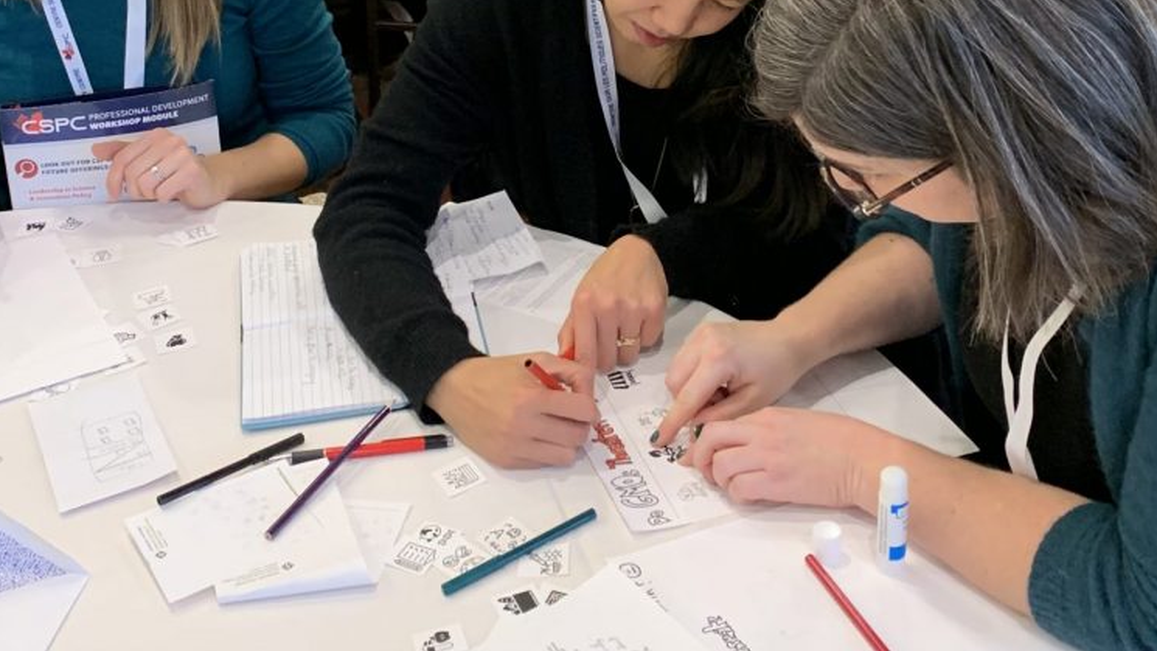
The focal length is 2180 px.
Q: which is nearer, the pen on table located at 878,644 or the lined notepad located at 298,345
Use a full sentence.
A: In the comparison between the pen on table located at 878,644 and the lined notepad located at 298,345, the closer to the camera is the pen on table.
Q: Tell me the distance between the pen on table located at 878,644 and the lined notepad located at 298,345. Use a full sentence.
A: Measured in 3D, the distance from the pen on table located at 878,644 to the lined notepad located at 298,345 is 0.46 m.
Q: How long is the cspc name badge located at 86,123 in reality? Use a full sentence.
A: The overall length of the cspc name badge located at 86,123 works out to 0.16 m.
